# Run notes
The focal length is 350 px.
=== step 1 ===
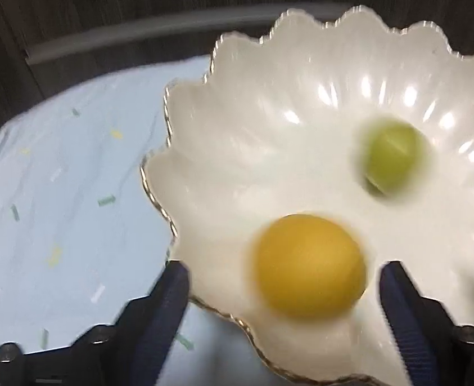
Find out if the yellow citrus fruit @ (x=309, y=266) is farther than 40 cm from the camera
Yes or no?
no
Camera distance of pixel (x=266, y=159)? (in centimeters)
approximately 25.3 cm
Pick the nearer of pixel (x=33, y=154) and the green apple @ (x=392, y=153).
the green apple @ (x=392, y=153)
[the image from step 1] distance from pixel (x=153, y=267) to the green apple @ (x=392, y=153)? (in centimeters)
approximately 17.1 cm
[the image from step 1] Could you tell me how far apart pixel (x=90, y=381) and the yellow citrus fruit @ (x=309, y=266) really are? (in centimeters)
approximately 11.6 cm
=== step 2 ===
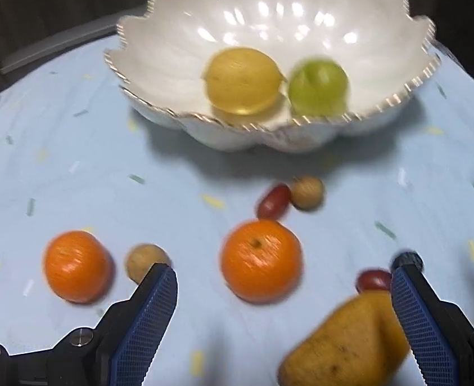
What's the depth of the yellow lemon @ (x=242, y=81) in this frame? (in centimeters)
approximately 23.1 cm
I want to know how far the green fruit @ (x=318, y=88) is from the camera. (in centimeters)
approximately 22.6 cm
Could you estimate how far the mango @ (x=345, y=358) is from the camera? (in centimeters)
approximately 14.3 cm
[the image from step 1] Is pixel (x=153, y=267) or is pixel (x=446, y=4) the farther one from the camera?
pixel (x=446, y=4)
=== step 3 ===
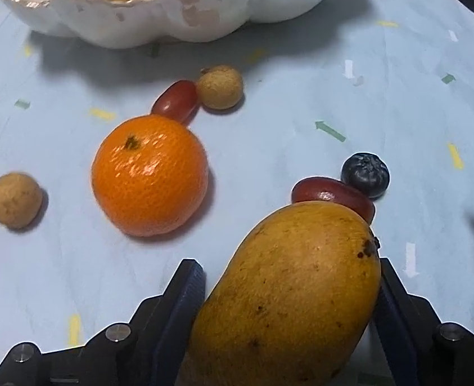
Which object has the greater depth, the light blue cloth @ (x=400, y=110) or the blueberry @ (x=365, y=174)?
the light blue cloth
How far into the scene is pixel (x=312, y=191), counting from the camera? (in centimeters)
approximately 12.9 cm
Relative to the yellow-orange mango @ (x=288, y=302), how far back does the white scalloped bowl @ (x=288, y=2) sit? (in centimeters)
approximately 6.4 cm
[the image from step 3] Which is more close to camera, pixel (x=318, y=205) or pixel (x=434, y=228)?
pixel (x=318, y=205)
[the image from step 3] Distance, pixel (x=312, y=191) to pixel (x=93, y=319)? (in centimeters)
approximately 9.9 cm
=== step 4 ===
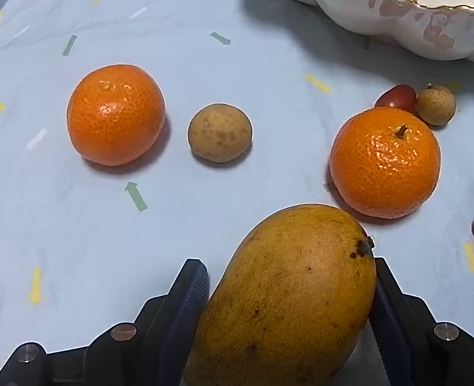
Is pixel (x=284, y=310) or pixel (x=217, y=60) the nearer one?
pixel (x=284, y=310)
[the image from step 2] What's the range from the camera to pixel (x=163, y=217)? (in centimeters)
approximately 24.0 cm
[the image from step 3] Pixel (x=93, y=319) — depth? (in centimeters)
approximately 12.1 cm
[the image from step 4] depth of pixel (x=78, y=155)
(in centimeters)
approximately 15.5 cm
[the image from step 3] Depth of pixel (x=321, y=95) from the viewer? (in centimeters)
approximately 17.0 cm
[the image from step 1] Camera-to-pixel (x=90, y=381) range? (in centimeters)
approximately 6.0 cm
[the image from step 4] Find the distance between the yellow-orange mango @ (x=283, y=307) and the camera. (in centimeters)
approximately 8.9 cm
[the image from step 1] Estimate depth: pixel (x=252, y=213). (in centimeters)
approximately 22.9 cm
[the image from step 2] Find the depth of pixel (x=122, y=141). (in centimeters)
approximately 28.8 cm
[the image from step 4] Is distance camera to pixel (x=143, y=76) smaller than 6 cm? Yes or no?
no
